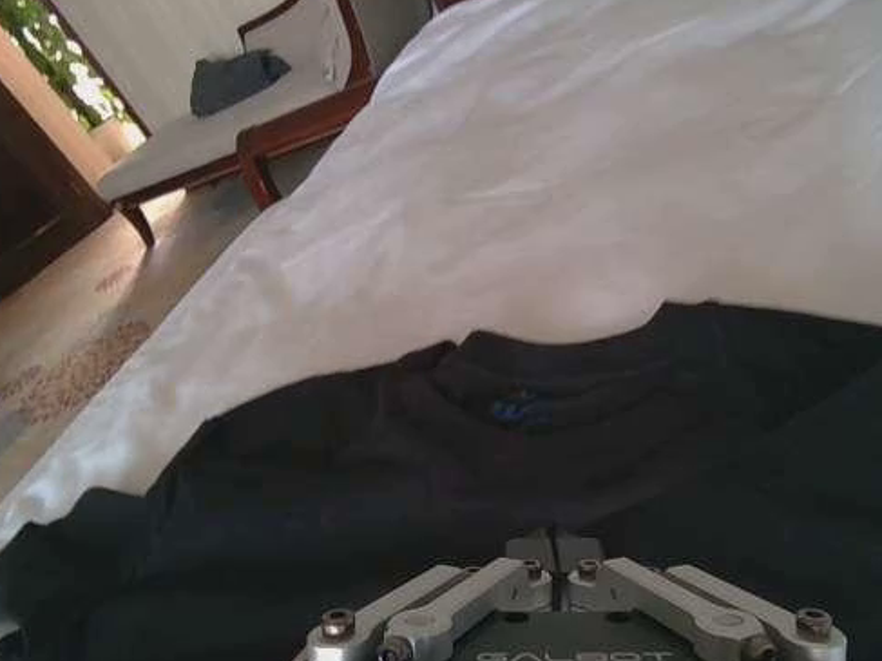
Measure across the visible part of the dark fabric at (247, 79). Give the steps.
Real span ≈ 45.1 cm
Endpoints: (193, 89), (285, 73)
Span in pixels = √((285 - 193)² + (89 - 73)²) = 93 px
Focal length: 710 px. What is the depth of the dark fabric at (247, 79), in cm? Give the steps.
Distance = focal length × real span / span in pixels = 710 × 45.1 / 93 = 344.3 cm
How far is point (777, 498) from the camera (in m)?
0.290
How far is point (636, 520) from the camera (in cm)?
31.3
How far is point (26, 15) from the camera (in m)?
4.081
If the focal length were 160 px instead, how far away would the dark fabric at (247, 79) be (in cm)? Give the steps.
Distance = focal length × real span / span in pixels = 160 × 45.1 / 93 = 77.6 cm
